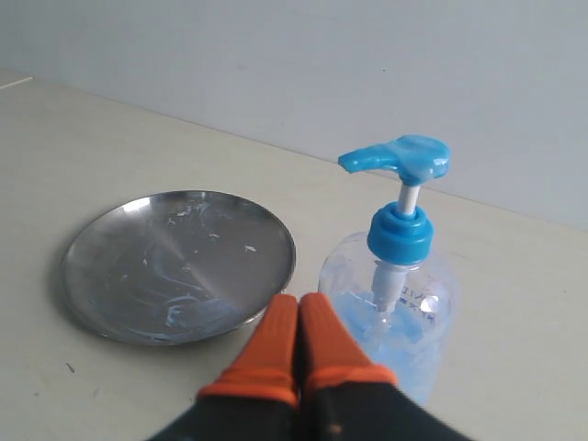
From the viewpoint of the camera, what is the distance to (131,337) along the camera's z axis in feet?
1.442

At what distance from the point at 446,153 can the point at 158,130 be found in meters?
0.674

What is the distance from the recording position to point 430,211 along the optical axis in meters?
0.654

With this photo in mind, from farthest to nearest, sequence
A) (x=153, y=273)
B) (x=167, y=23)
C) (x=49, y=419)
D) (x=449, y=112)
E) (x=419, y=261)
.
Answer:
(x=167, y=23) → (x=449, y=112) → (x=153, y=273) → (x=49, y=419) → (x=419, y=261)

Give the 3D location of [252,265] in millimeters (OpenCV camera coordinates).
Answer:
(-48, 74, 537)

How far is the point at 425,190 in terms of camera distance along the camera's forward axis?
0.698 m

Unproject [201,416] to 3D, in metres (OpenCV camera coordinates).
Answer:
(-0.013, 0.031, 0.067)

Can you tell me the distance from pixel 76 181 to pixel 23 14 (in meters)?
0.458

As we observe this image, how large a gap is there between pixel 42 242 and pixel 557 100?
65.0 centimetres

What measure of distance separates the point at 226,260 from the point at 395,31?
1.217 feet

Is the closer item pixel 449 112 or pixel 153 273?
pixel 153 273

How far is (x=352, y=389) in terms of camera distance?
74mm

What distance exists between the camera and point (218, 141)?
0.795 m

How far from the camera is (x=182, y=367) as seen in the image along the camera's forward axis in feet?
1.386

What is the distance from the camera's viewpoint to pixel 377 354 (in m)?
0.275

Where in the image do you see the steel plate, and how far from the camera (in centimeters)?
[176, 265], 53.1 centimeters

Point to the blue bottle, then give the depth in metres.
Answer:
(394,303), 0.262 metres

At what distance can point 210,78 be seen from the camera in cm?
77.5

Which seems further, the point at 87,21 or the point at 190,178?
the point at 87,21
